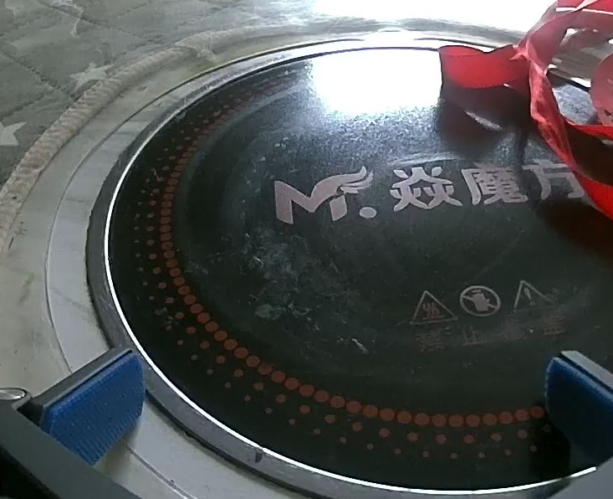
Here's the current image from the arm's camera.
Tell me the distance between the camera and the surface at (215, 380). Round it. 15 cm
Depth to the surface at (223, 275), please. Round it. 18 cm
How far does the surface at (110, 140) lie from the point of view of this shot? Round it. 23 cm
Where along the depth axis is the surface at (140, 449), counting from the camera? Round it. 14 cm
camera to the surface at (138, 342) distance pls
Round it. 16 cm
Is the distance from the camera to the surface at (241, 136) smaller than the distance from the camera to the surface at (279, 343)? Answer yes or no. no
